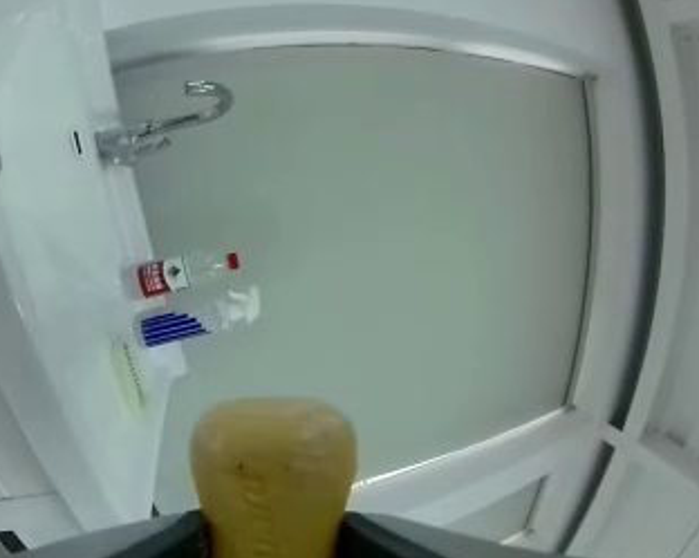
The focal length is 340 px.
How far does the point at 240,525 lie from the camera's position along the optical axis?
2.68 inches

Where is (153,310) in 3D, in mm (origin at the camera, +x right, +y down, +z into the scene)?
(-381, 51, 589)

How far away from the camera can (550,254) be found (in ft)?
4.879

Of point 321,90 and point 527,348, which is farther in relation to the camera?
point 527,348

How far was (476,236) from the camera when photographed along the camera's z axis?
1.265 m

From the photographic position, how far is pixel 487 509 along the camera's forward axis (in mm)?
1887

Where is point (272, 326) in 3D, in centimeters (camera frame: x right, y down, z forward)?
(-23.1, 14.0, 99.9)

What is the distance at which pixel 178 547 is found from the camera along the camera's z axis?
5.5cm

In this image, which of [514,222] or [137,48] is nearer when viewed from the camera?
[137,48]

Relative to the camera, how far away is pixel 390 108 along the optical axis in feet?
3.334

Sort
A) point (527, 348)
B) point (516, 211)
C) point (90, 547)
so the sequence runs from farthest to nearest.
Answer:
point (527, 348), point (516, 211), point (90, 547)

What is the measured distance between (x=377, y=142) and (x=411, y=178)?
0.516 feet

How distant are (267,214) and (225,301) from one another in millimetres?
381

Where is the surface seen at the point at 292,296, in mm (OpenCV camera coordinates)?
(-169, 51, 1009)

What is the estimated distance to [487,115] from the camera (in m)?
1.176

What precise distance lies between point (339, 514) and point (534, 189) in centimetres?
153.6

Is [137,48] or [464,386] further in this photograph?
[464,386]

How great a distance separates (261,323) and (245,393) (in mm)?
248

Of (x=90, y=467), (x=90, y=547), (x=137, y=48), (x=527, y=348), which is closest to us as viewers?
(x=90, y=547)

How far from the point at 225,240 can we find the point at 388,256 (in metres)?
0.516

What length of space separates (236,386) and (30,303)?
34.12 inches

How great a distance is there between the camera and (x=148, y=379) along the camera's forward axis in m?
0.527

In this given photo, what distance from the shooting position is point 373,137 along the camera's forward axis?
1011 millimetres
